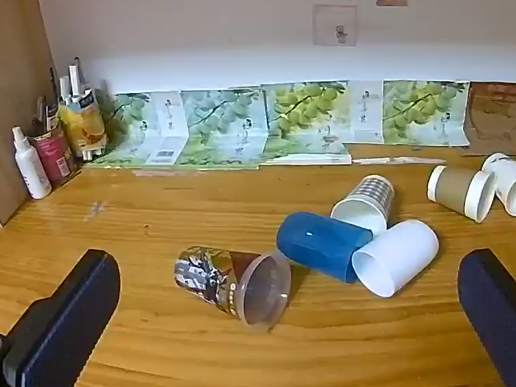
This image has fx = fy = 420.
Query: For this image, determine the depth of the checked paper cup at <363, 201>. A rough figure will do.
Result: 51 centimeters
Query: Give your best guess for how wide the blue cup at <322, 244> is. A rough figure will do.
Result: 7 centimeters
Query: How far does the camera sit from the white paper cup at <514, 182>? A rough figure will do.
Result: 51 centimeters
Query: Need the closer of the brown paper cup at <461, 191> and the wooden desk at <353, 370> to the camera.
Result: the wooden desk
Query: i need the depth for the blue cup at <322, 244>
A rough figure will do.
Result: 48 centimeters
